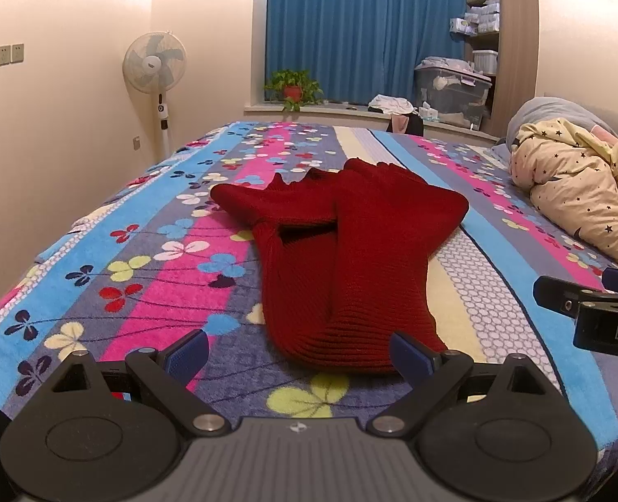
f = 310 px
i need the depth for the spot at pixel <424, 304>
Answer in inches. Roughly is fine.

14 in

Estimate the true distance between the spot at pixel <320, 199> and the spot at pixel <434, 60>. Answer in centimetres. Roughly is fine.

229 cm

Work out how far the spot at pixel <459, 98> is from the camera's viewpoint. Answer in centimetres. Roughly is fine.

196 cm

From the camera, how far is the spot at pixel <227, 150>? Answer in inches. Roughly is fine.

40 in

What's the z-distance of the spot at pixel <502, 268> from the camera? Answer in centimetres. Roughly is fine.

46 cm

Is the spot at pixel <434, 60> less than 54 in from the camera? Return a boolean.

false

